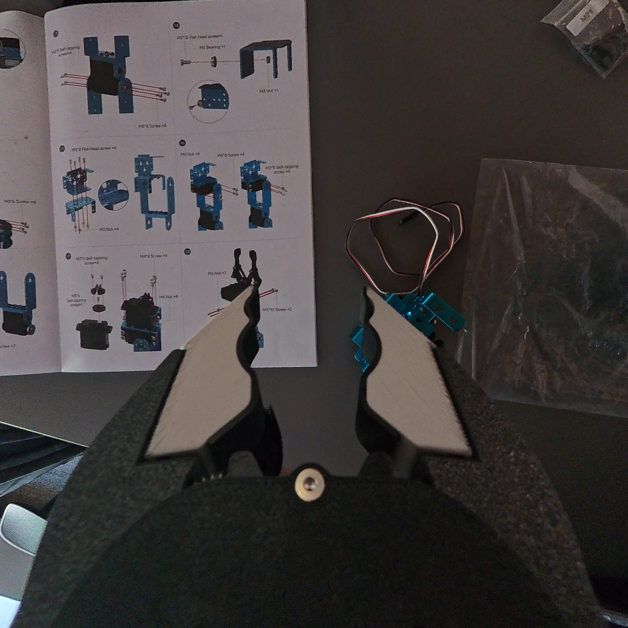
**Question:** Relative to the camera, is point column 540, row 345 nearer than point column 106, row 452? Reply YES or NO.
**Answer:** NO

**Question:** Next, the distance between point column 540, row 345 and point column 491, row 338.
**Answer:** 35 mm

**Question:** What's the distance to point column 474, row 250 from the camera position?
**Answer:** 197 mm

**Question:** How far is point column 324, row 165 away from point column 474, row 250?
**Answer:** 130 mm

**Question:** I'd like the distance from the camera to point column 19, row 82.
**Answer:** 208 mm

